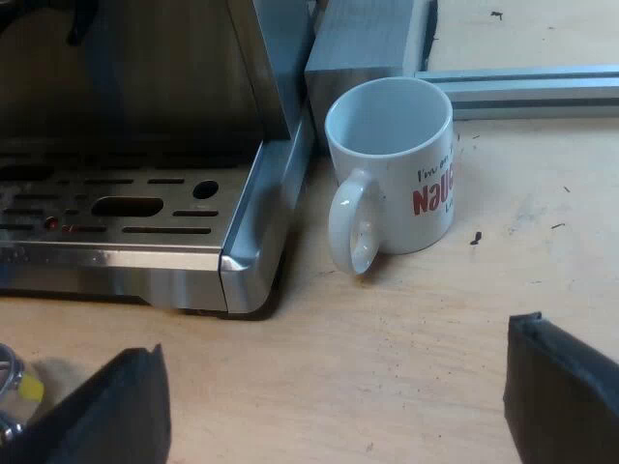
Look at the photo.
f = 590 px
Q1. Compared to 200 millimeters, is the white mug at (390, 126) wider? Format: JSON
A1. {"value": false}

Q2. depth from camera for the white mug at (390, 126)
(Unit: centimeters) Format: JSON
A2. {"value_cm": 42.2}

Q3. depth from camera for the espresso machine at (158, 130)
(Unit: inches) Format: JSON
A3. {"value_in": 18.6}

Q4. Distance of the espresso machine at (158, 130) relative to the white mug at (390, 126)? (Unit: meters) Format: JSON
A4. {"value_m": 0.185}

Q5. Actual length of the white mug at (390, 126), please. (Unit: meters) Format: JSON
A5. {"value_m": 0.121}

